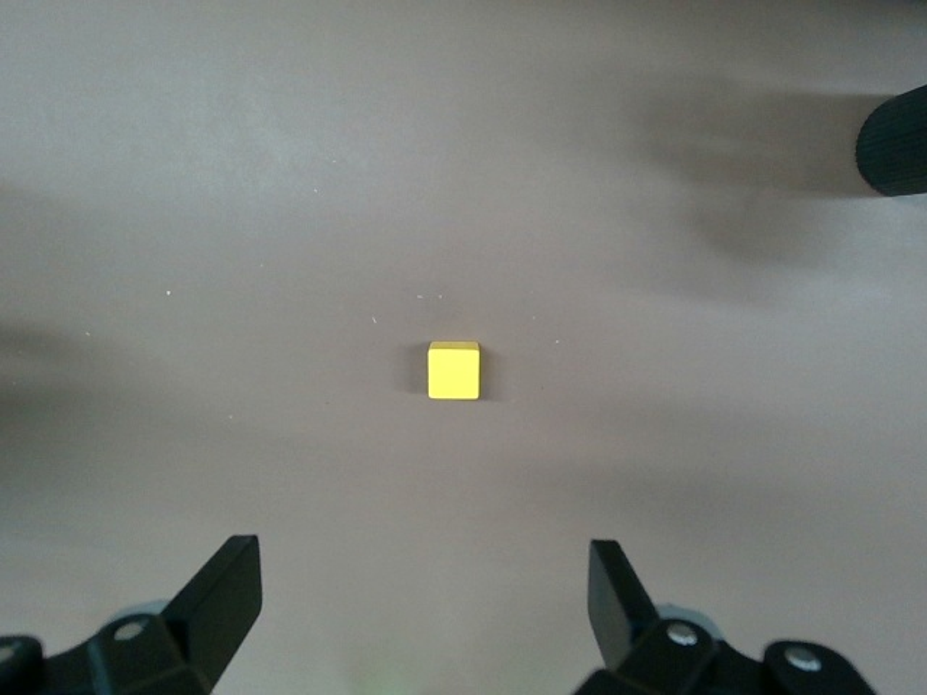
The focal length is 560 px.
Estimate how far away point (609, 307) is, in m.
0.585
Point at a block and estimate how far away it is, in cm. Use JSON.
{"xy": [452, 369], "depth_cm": 54.7}
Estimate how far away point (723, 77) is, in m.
0.542
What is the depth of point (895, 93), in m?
0.541
